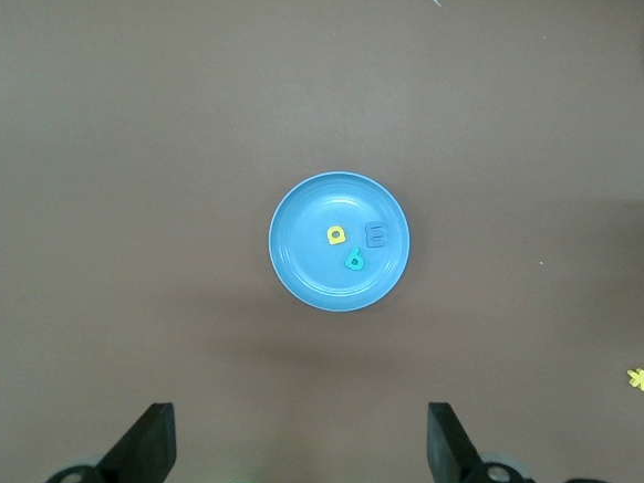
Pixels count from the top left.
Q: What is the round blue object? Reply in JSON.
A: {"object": "plate"}
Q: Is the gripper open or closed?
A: It is open.
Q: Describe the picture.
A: A robot gripper's two dark fingers are visible above a plain brownish-grey surface with a round blue plate holding three small colorful character-shaped pieces, and part of a yellow piece shows at the right edge.
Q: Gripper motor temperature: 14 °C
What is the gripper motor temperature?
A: The gripper motor temperature is 14 °C.
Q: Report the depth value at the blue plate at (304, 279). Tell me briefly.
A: Roughly 62.1 centimeters.
